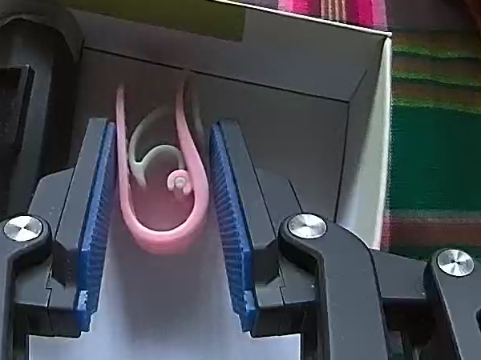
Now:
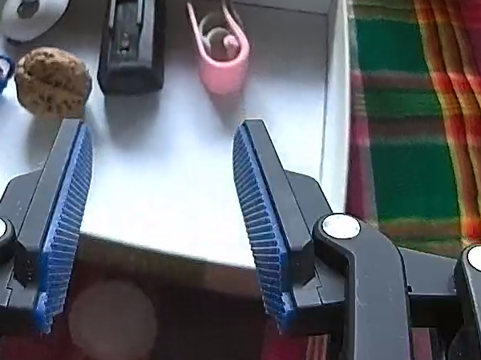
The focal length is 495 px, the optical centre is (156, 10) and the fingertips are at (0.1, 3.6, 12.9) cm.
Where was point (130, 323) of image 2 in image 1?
out of view
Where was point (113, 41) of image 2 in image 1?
out of view
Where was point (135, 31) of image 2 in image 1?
[8, 153]
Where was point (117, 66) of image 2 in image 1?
out of view
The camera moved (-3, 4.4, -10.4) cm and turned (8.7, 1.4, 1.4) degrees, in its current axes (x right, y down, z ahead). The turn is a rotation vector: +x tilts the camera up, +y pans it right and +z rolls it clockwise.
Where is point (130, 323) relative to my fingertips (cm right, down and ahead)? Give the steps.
In image 1: out of view, so can't triangulate
Depth by eye ≈ 12.8 cm
Right of the camera ≈ -0.8 cm
Down from the camera ≈ 9.5 cm
From the fingertips = (right, down, depth) - fingertips = (-0.8, 9.5, 12.8) - (0.1, 3.6, 12.9) = (-0.9, 5.9, -0.1) cm
Between the fingers? no
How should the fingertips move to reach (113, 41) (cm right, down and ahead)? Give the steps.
In image 1: out of view, so can't triangulate
Depth by eye ≈ 21.0 cm
Right of the camera = (x - centre x) * depth / focal length = (113 - 156) * 21.0 / 495 = -1.8 cm
Down from the camera = (y - centre y) * depth / focal length = (41 - 10) * 21.0 / 495 = 1.3 cm
From the fingertips = (right, down, depth) - fingertips = (-1.8, 1.3, 21.0) - (0.1, 3.6, 12.9) = (-1.9, -2.3, 8.1) cm
Between the fingers? no
